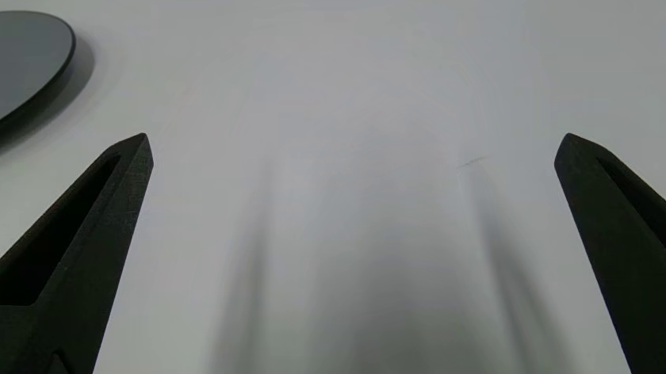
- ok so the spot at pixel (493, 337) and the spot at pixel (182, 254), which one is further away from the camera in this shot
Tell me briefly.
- The spot at pixel (182, 254) is the farther one.
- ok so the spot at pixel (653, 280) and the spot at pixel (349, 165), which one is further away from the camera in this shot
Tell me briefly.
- The spot at pixel (349, 165) is the farther one.
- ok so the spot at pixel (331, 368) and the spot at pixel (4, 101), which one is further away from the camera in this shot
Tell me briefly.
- The spot at pixel (4, 101) is the farther one.
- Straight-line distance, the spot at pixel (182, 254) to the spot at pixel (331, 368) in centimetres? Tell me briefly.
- ~9.1cm
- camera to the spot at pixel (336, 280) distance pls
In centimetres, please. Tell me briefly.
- The depth is 22.9cm.
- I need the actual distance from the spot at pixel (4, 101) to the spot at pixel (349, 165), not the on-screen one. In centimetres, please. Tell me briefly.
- It's about 23.4cm.
